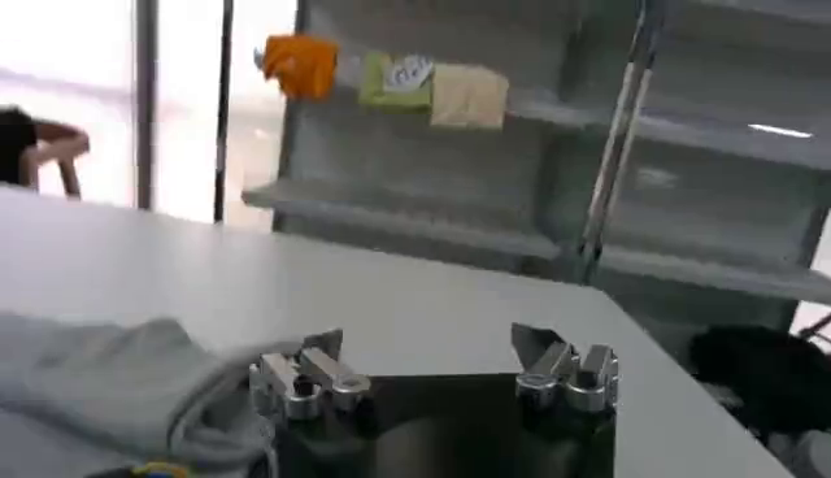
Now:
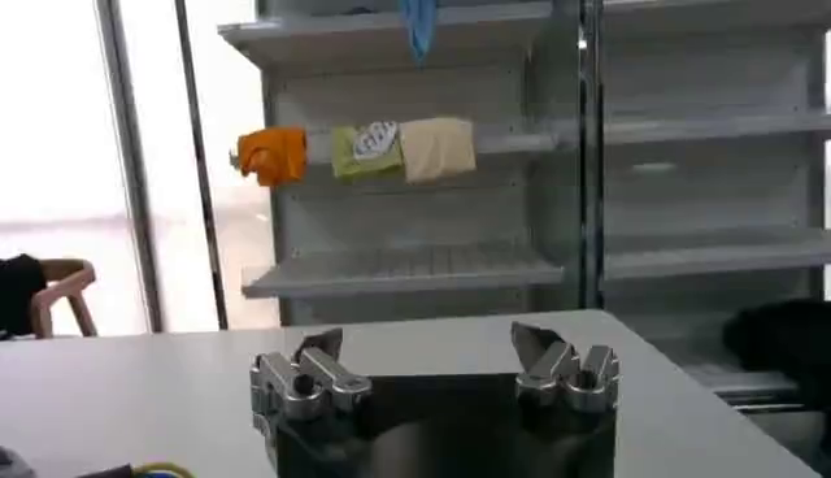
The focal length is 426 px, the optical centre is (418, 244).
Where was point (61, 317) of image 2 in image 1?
[49, 177]
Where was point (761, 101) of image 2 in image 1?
[793, 132]
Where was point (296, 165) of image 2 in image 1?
[323, 82]
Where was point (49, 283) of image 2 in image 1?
[40, 141]
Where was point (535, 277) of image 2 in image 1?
[531, 249]
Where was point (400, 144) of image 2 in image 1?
[432, 85]
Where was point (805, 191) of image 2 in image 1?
[804, 230]
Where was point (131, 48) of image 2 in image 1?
out of view
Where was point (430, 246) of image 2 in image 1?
[434, 196]
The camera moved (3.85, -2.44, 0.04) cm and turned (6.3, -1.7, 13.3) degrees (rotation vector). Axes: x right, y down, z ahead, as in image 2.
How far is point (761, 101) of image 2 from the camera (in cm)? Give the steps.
Match in image 1: (793, 132)
Lens distortion: small
Corrected for the turn = (793, 132) rotated by (-6.3, 1.7, -13.3) degrees = (772, 95)
Shift in x = 772 - 761 = 11 px
Pixels from centre = 772 - 418 = 354 px
Depth = (focal length * move right - pixels from centre * move ahead) / shift = (426 * 3.85 - 354 * 0.04) / 11 = (1640.1 - 14.16) / 11 = 1625.94 / 11 = 147.8 cm
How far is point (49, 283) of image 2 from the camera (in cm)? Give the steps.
Match in image 1: (40, 141)
Lens distortion: small
Corrected for the turn = (40, 141) rotated by (-6.3, 1.7, -13.3) degrees = (57, 276)
Shift in x = 57 - 49 = 8 px, too small to triangulate
Estimated depth: about 173.1 cm
